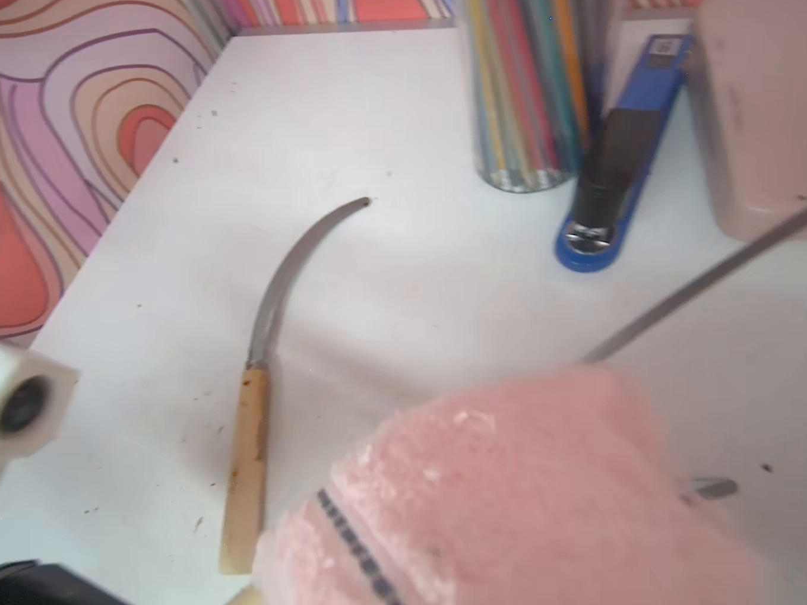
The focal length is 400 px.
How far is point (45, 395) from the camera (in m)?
0.142
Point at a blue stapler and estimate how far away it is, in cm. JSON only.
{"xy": [616, 162], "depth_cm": 21.7}
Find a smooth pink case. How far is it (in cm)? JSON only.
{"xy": [796, 101], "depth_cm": 21.7}
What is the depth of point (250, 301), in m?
0.359
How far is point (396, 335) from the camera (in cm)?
29.1
